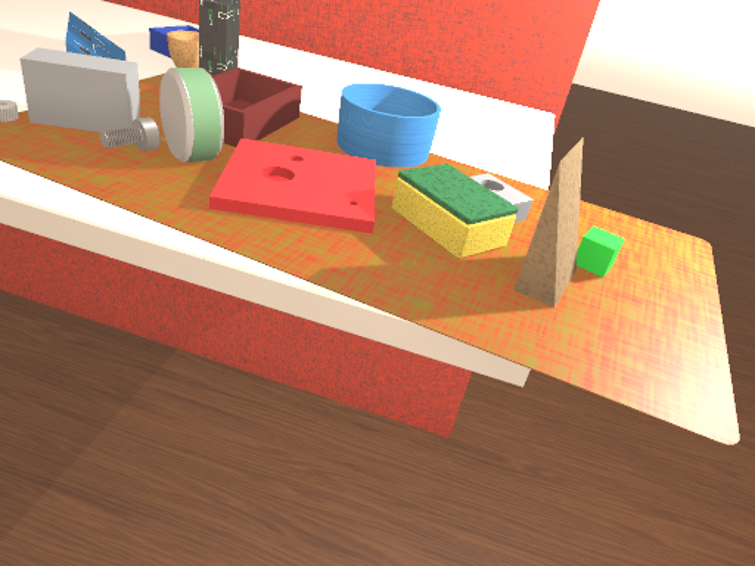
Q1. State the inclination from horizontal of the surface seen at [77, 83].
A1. 90 degrees

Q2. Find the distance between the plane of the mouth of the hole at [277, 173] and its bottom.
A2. 0.01 metres

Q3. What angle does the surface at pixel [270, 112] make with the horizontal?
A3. 90 degrees

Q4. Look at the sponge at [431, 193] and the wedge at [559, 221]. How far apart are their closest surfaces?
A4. 0.03 metres

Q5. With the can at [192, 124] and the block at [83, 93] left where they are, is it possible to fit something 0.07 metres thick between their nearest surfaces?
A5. no

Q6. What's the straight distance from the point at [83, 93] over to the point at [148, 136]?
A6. 0.08 metres

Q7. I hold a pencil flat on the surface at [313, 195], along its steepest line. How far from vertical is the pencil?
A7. 90 degrees

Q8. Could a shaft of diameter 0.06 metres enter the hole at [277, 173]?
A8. no

